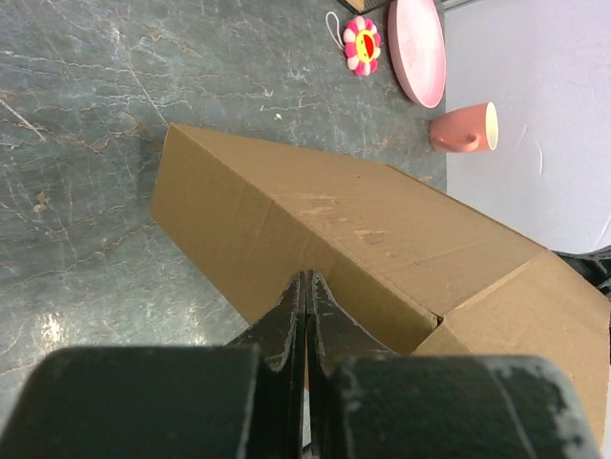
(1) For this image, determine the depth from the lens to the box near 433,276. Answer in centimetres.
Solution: I'd estimate 15.7 cm.
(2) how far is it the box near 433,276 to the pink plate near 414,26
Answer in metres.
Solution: Around 0.605 m.
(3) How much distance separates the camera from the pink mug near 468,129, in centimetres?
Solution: Looks like 62.9 cm.
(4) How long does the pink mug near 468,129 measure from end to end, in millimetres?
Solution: around 114 mm
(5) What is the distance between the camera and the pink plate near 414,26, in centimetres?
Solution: Depth: 62.4 cm.
